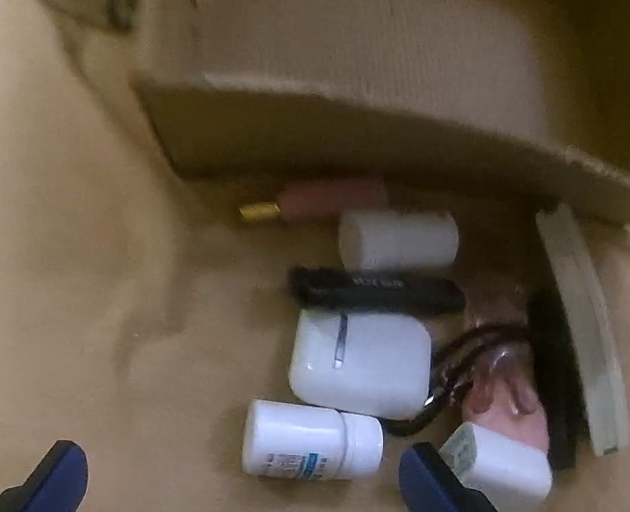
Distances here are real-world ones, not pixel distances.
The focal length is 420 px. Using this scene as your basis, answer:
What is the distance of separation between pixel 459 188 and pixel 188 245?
5.33 inches

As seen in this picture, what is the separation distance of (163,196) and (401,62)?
15.4 cm

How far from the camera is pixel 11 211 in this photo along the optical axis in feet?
0.519

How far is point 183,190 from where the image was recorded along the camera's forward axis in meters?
0.178

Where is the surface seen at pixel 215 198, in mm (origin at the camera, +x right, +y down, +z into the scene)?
(-43, -26, 180)

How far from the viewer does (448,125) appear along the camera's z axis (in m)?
0.141

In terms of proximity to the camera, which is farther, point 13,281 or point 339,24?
point 339,24

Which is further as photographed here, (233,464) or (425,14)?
(425,14)

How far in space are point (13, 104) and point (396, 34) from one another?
0.219 m

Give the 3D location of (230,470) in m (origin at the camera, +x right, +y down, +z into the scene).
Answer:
(-0.032, 0.084, 0.148)

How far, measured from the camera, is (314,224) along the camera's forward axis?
0.613 ft

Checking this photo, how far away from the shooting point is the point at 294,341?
0.169 m

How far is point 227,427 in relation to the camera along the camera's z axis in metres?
0.153

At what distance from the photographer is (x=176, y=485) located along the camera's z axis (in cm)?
14.1

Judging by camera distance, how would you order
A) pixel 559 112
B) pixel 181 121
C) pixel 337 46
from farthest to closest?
pixel 559 112, pixel 337 46, pixel 181 121

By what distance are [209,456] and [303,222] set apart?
0.107 metres

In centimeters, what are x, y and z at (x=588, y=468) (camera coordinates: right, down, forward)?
(17.0, 11.3, 18.8)

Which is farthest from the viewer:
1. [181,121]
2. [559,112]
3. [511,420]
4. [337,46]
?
[559,112]

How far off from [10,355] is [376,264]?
0.525 feet

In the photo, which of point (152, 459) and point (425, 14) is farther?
point (425, 14)

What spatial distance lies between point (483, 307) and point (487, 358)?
0.091 ft

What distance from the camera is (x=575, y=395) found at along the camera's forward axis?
0.177 m

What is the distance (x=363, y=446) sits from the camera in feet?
0.472
